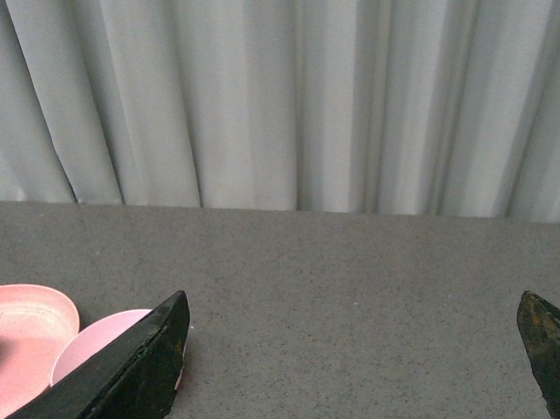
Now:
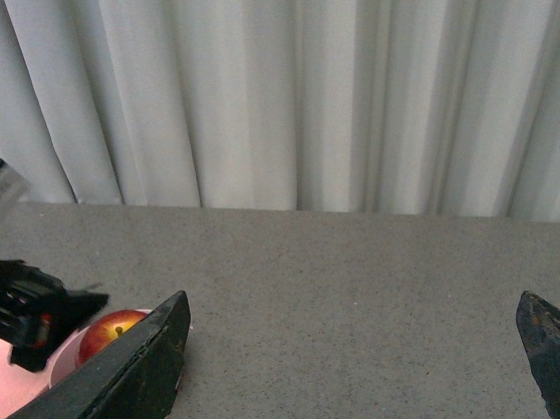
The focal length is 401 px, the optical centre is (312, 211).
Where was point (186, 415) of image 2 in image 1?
[187, 414]
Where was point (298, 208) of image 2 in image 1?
[298, 209]
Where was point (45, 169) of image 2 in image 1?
[45, 169]
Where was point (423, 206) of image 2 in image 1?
[422, 207]
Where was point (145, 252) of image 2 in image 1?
[145, 251]
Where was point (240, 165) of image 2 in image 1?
[240, 165]
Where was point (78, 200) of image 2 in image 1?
[78, 200]
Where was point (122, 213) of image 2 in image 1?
[123, 212]
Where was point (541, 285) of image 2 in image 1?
[540, 285]
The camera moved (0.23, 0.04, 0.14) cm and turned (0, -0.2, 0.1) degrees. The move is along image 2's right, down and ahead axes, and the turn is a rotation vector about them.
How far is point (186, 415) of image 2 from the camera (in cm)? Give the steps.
Same point in image 1: (187, 414)
Lens distortion: small
Corrected for the turn = (187, 414) rotated by (0, 0.2, -0.1) degrees = (189, 414)
Parallax in x = 189 - 186 = 3 px, too small to triangulate
Depth ≈ 38.1 cm
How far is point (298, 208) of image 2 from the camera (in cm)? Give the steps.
Same point in image 1: (298, 209)
Lens distortion: small
Corrected for the turn = (298, 209) rotated by (0, 0.2, -0.1) degrees = (299, 209)
Parallax in x = 299 - 298 = 1 px, too small to triangulate
Depth ≈ 74.1 cm
